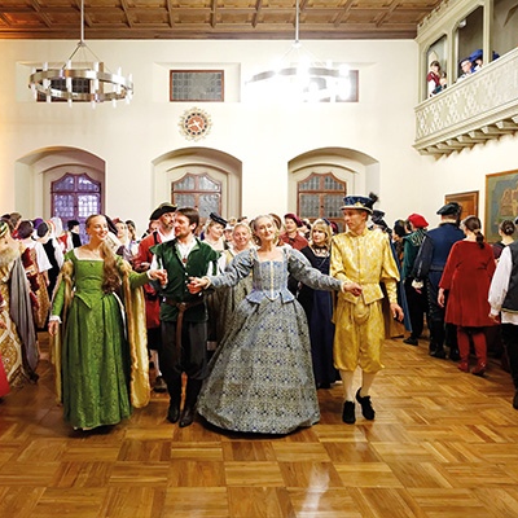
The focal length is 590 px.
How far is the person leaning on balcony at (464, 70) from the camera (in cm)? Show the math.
Endpoints: (468, 57), (458, 81)
Real size ≈ 41.4 cm
Apparent size = √((468 − 458)² + (81 − 57)²) = 26 px
Distance from the camera = focal length × real size ÷ apparent size = 590 × 41.4 ÷ 26 = 939.5 cm
